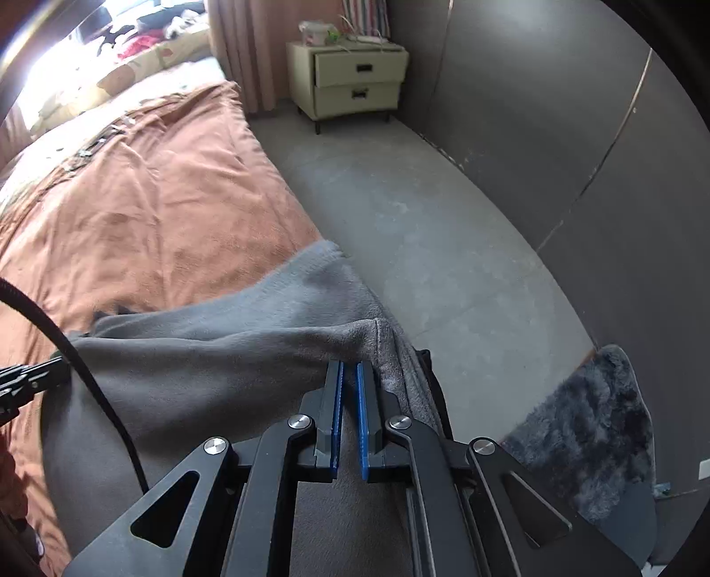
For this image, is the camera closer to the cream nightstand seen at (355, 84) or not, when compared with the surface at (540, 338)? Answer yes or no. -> no
